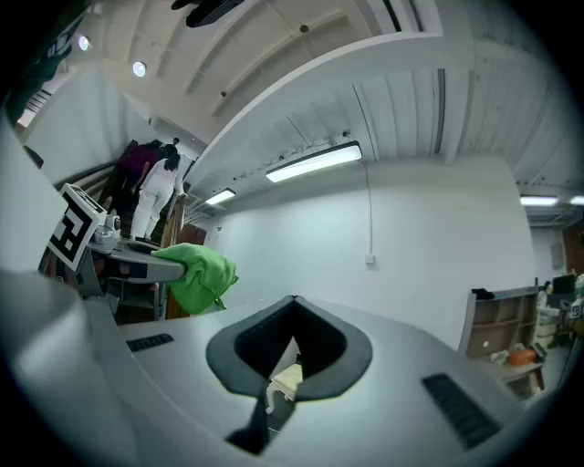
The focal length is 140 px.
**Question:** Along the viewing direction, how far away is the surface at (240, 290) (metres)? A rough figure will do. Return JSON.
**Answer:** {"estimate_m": 2.2}

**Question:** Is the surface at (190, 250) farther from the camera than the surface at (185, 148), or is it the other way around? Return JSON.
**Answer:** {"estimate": "surface at (185, 148)"}

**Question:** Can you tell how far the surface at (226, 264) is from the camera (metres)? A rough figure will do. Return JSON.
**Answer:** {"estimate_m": 0.2}

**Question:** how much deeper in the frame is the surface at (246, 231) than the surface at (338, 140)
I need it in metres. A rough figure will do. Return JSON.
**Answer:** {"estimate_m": 1.2}

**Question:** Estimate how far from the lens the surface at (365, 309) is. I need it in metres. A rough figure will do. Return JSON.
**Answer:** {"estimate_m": 1.1}

